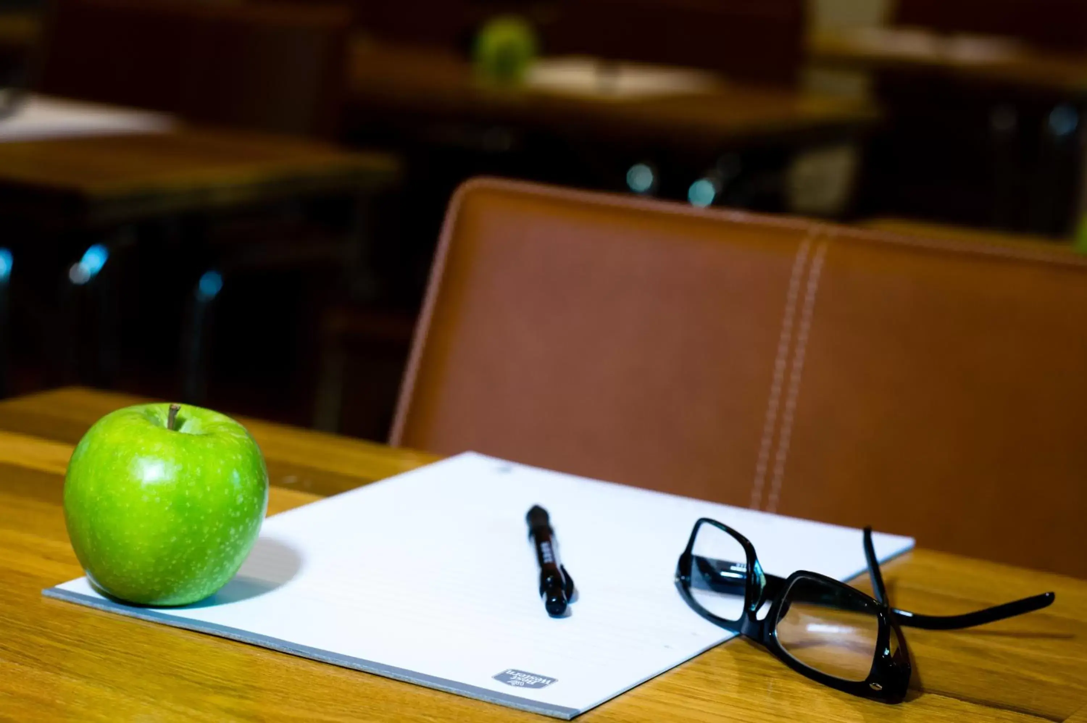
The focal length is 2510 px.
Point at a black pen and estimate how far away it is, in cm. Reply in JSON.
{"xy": [549, 563], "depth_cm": 97.8}
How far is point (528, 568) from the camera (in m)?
0.989
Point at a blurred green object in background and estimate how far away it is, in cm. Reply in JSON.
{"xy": [504, 49], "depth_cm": 316.9}
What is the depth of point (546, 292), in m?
1.354
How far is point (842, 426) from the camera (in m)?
1.275
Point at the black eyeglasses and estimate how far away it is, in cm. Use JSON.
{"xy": [816, 612], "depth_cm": 96.7}
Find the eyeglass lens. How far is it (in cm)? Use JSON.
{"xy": [828, 629], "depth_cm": 95.2}
